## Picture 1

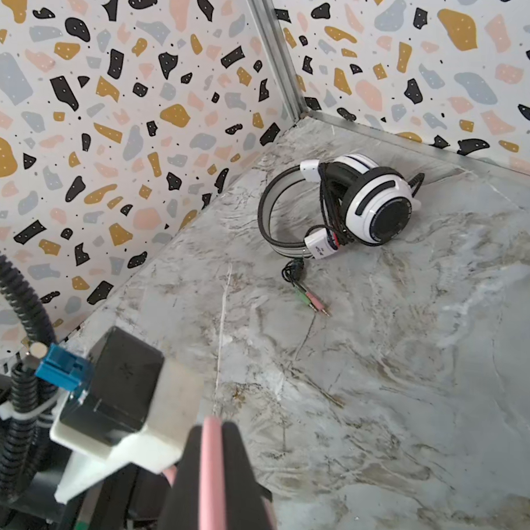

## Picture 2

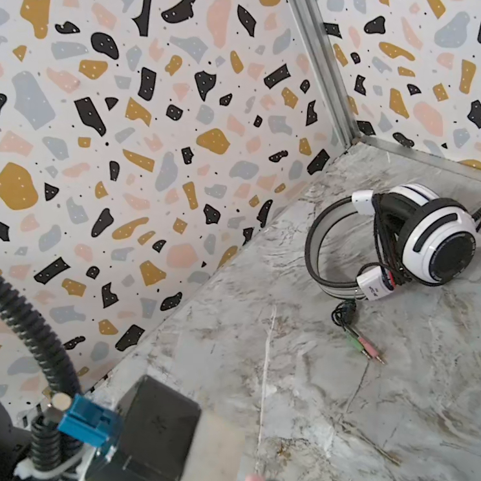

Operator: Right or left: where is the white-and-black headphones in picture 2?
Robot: right
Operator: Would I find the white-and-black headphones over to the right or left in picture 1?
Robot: right
